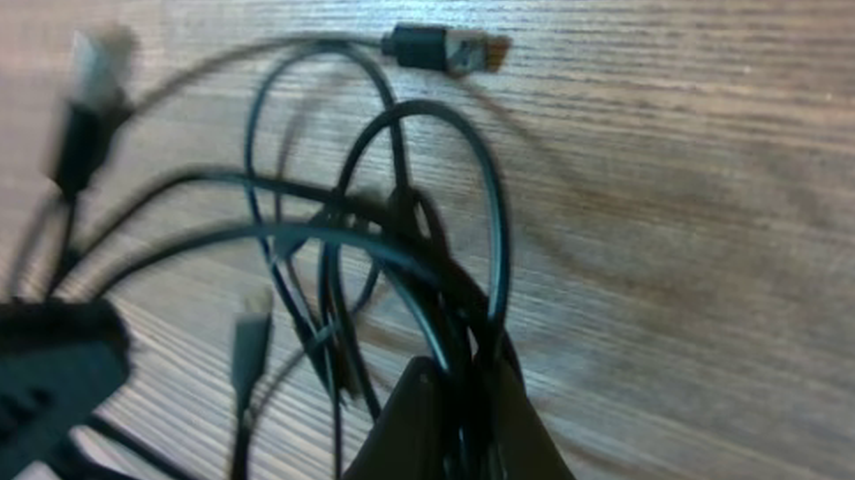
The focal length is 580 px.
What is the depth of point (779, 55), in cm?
13.9
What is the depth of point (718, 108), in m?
0.147
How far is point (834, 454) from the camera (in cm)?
14.3
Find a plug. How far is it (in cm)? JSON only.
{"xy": [440, 48], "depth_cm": 18.6}
